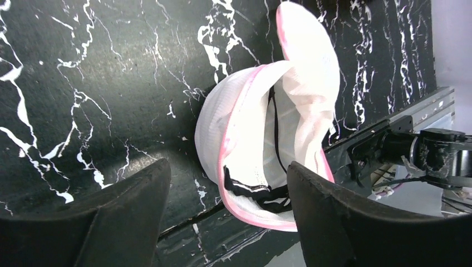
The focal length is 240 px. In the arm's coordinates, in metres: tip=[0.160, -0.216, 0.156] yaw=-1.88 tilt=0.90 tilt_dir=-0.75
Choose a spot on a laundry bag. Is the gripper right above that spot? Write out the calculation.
Laundry bag: at (264, 122)
Where the gripper would land: (219, 161)
Error right in the picture: about 0.123 m
Error up in the picture: about 0.020 m
Picture right, in the arm's axes = (cos(yaw), sin(yaw)) = (cos(-1.88), sin(-1.88)) = (-0.304, -0.953)
Picture up, in the arm's axes = (-sin(yaw), cos(yaw)) = (0.953, -0.304)
Move = error right * picture right + error up * picture up = 0.123 * (-0.304, -0.953) + 0.020 * (0.953, -0.304) = (-0.018, -0.123) m
New position = tip + move = (0.160, -0.216) + (-0.018, -0.123) = (0.142, -0.339) m
Distance to move = sqrt((-0.018)^2 + (-0.123)^2) = 0.124 m
Lined up (within 0.02 m)? 0.124 >= 0.02, so no
